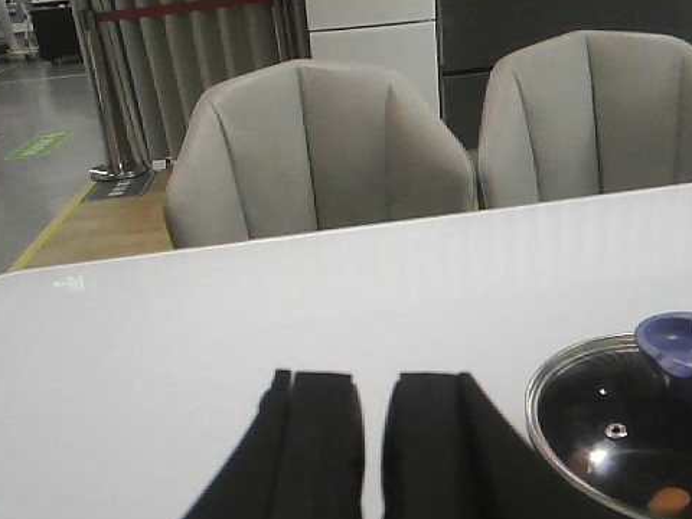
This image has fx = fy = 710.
Q: Which object lies further away from the lens, the spot at (x=179, y=431) or the spot at (x=271, y=431)?
A: the spot at (x=179, y=431)
Q: Compute the depth of the spot at (x=645, y=290) in camera coordinates. Round it.
A: about 69 cm
Q: What's the distance to the spot at (x=457, y=191) from the camera position? Round it.
A: about 112 cm
Q: Judging by depth only, is the spot at (x=104, y=480) nearer to the viewer than the spot at (x=542, y=257)?
A: yes
Q: I'm wondering how far the spot at (x=104, y=480) is from the spot at (x=457, y=191). Round it.
A: about 75 cm
Q: What is the distance between the spot at (x=179, y=431) and the spot at (x=271, y=431), measured point to point? Round it.
A: about 51 cm
Q: How far is the spot at (x=264, y=358) from me, looking through this camera? Round it.
A: about 65 cm
